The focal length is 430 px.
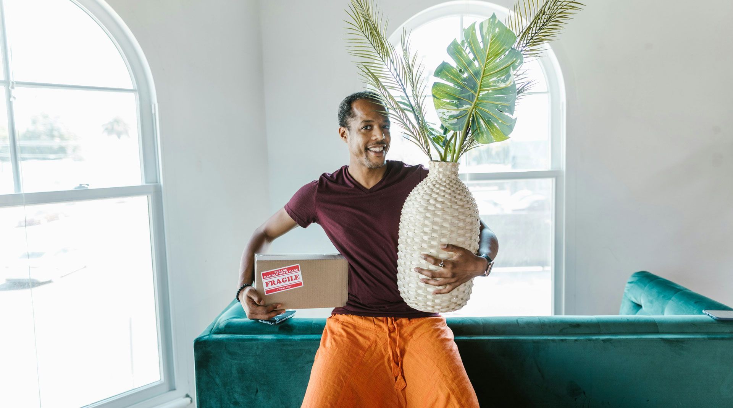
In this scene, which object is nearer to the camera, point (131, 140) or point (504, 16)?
point (131, 140)

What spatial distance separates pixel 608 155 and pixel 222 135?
6.98 ft

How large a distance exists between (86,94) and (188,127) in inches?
16.7

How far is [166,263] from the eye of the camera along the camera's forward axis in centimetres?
204

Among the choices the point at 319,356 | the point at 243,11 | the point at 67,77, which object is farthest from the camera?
the point at 243,11

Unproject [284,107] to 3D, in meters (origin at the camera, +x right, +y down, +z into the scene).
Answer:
(-0.48, -0.56, 2.51)

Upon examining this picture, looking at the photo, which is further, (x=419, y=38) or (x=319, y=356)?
(x=419, y=38)

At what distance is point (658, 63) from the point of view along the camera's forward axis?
7.78 feet

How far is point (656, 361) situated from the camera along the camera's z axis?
4.49 ft

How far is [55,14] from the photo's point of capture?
169 cm

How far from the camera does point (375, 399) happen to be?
1.21 meters

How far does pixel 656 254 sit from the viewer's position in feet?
8.19

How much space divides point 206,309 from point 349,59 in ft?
5.09

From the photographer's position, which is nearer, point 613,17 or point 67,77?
point 67,77

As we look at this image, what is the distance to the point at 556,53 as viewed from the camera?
94.6 inches

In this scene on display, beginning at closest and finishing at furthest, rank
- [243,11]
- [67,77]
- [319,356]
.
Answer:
[319,356], [67,77], [243,11]

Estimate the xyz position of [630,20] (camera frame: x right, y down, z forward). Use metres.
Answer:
(1.44, -1.00, 2.35)

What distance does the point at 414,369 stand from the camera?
120cm

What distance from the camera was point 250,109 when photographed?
2.41m

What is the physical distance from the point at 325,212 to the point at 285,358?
1.63 feet

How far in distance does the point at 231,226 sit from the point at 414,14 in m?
1.54

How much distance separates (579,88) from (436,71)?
5.58 ft

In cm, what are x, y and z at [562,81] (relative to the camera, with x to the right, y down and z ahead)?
(111, -69, 244)
